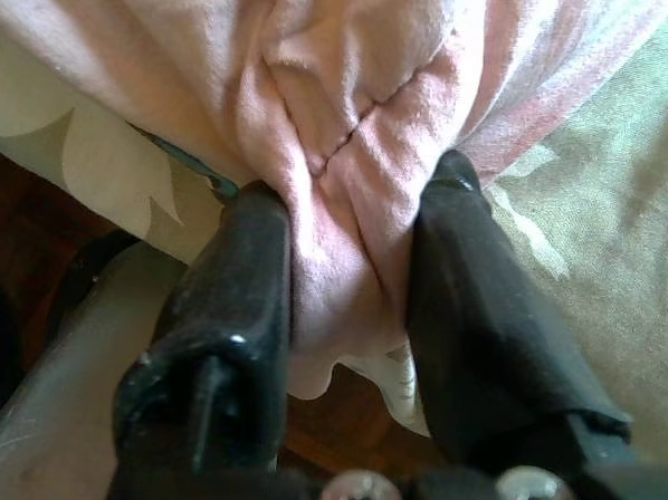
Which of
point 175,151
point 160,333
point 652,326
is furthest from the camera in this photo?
point 652,326

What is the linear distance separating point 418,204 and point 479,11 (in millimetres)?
31

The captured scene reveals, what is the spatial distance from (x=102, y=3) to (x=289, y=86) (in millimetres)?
36

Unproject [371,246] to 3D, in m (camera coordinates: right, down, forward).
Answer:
(0.006, -0.001, 0.074)

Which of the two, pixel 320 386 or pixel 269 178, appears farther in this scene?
pixel 320 386

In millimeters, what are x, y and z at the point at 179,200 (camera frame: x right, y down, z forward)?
(-37, -12, 104)

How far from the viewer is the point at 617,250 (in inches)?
4.21

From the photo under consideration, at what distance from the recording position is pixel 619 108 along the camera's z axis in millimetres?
103

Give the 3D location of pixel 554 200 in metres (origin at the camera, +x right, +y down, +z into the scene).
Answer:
(0.055, -0.012, 0.110)

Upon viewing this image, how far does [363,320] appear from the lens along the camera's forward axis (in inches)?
3.17

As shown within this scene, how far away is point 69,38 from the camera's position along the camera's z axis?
77 millimetres

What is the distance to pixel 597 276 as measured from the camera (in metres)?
0.110

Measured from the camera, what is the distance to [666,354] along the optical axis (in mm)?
118

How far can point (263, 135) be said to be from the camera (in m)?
0.074

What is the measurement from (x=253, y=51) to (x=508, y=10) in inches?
1.64

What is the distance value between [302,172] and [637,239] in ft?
0.279

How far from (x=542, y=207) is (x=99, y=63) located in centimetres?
10.3

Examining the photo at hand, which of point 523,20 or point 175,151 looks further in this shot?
point 175,151

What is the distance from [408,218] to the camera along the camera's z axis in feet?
0.231

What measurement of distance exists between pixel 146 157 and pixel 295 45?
0.048 metres

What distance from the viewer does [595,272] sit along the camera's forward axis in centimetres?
10.9

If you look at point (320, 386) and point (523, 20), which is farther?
point (320, 386)

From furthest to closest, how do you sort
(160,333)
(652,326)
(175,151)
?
1. (652,326)
2. (175,151)
3. (160,333)
